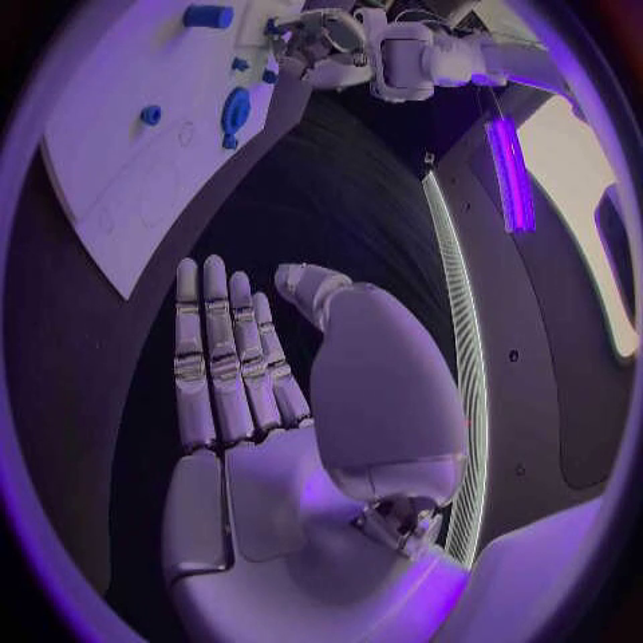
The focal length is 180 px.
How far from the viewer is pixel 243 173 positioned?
1.191 feet

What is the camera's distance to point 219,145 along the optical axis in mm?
197

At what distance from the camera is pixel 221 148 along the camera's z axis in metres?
0.21

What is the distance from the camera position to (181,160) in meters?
0.14

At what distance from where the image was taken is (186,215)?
22.6cm

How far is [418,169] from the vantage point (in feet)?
7.22

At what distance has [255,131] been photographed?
28.7 cm

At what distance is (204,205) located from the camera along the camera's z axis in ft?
0.87

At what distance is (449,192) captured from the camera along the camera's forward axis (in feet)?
5.98
